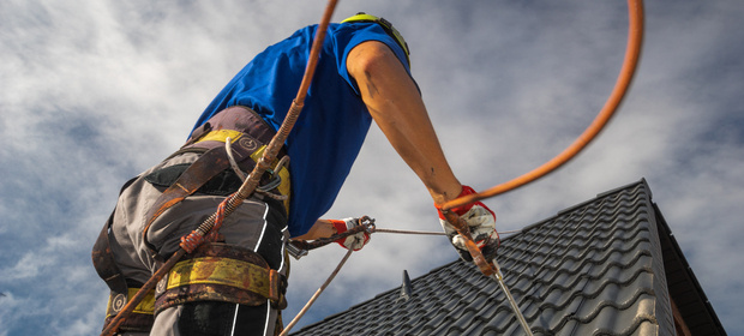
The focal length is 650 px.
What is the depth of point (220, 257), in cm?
118.2
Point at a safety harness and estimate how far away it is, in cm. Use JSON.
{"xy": [215, 256], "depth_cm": 118.5}
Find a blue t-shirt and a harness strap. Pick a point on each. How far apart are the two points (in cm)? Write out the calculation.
Blue t-shirt: at (319, 114), depth ~ 147.7 cm
Harness strap: at (214, 156), depth ~ 128.6 cm
Gap in the image plane ~ 21.7 cm
Depth gap = 147.7 - 128.6 = 19.1 cm
Total distance = sqrt(gap in the image plane**2 + depth gap**2) = sqrt(21.7**2 + 19.1**2) = 28.9 cm
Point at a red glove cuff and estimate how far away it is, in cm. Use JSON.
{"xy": [463, 207], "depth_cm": 148.7}
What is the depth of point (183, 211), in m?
1.24
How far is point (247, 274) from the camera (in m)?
1.17
